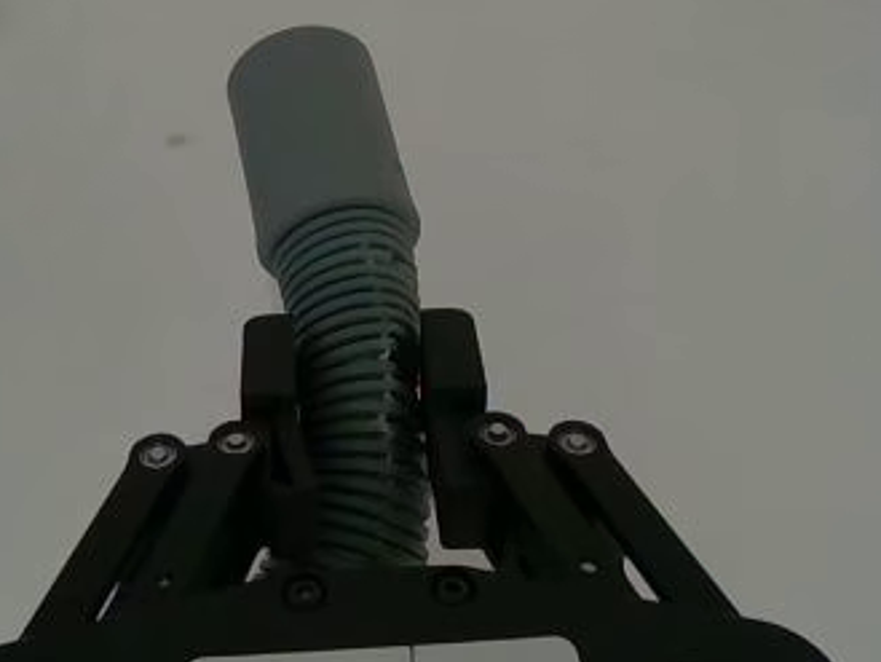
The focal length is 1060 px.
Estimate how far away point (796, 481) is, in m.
0.231
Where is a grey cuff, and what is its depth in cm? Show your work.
Pixel: (309, 146)
Edge pixels: (241, 157), (390, 124)
Span in the image = √((390 − 241)² + (157 − 124)²) = 153 px
Physical span ≈ 2.7 cm
Depth = focal length × physical span ÷ span in the image = 1060 × 2.7 ÷ 153 = 18.7 cm
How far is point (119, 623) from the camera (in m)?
0.116
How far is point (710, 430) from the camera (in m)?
0.239
